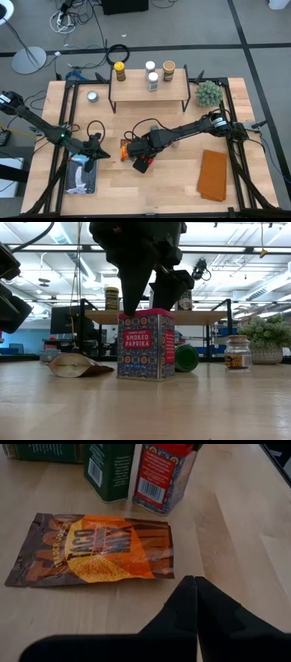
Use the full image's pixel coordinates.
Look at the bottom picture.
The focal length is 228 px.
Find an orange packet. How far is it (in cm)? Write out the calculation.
Position in the image: (101, 550)
Opposite edges: (20, 550), (172, 550)
Size in the image = 172 − 20 = 152 px
Physical size ≈ 12.4 cm
Depth = focal length × physical size / size in the image = 228 × 12.4 / 152 = 18.6 cm
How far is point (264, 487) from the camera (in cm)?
37.6
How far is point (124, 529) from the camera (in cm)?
20.3
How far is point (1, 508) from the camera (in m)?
0.205
